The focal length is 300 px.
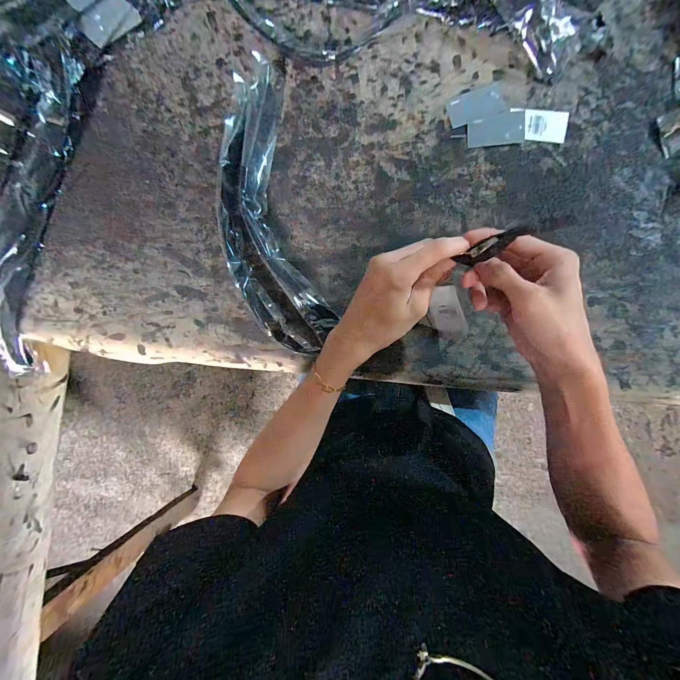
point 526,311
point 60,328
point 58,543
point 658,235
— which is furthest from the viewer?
point 58,543

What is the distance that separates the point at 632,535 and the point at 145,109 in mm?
783

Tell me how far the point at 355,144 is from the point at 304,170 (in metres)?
0.079

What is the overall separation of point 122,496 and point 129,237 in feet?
4.198

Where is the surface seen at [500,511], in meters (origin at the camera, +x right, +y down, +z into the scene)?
(0.598, 0.639, 1.119)

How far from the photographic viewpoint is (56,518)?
48.30 inches

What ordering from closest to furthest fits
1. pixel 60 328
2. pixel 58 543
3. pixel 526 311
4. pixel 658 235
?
1. pixel 526 311
2. pixel 658 235
3. pixel 60 328
4. pixel 58 543

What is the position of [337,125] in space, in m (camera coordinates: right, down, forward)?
(-0.004, -0.297, 0.416)

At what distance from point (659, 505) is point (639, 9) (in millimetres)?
1520

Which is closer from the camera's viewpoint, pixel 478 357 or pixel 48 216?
pixel 478 357

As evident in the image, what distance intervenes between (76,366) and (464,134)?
159.7cm

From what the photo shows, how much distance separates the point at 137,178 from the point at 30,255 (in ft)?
0.631

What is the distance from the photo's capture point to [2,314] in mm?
437

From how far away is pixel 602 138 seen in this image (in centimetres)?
38.5

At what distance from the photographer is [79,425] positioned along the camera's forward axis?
1.282 metres

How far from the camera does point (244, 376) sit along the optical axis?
3.998 feet

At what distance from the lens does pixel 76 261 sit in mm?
442

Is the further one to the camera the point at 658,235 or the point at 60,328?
the point at 60,328

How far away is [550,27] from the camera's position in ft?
1.206

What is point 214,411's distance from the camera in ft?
4.047

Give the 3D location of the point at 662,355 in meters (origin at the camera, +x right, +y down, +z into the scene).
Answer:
(0.405, 0.019, 0.377)

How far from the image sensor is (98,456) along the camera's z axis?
1251 mm
